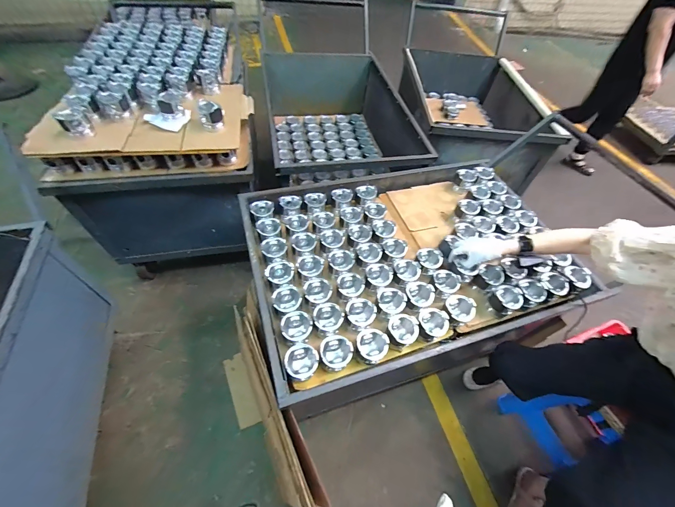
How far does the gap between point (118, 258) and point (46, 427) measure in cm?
71.9

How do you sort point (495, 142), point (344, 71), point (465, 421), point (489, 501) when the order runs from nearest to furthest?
point (489, 501) → point (465, 421) → point (495, 142) → point (344, 71)

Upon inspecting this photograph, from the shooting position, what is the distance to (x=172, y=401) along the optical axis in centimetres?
123.9

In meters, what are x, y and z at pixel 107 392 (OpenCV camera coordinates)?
(-0.921, 0.554, 1.148)

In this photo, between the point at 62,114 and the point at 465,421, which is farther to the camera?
the point at 465,421

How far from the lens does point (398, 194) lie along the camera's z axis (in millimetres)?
1253

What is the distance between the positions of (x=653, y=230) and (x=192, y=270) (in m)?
1.798

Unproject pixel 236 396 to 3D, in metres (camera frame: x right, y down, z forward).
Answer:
(-0.443, 0.624, 1.253)

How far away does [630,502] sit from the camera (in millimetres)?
783

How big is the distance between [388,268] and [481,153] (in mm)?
1127

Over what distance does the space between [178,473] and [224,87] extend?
157.9 cm

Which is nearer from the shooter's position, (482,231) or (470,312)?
(470,312)

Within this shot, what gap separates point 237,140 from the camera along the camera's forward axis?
108.2cm

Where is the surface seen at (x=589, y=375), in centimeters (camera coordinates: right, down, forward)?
(81.2, 39.3, 92.5)

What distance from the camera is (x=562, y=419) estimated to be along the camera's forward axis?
138.3cm

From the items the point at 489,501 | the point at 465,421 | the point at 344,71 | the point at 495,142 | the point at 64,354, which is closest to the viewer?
the point at 64,354

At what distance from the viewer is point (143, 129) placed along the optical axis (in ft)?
3.452

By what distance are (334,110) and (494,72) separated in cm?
125.3

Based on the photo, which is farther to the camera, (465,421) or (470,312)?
(465,421)

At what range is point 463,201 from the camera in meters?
1.155

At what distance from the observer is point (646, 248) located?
2.360 feet

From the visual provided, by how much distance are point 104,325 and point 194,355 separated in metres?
0.409

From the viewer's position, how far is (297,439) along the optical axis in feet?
2.243
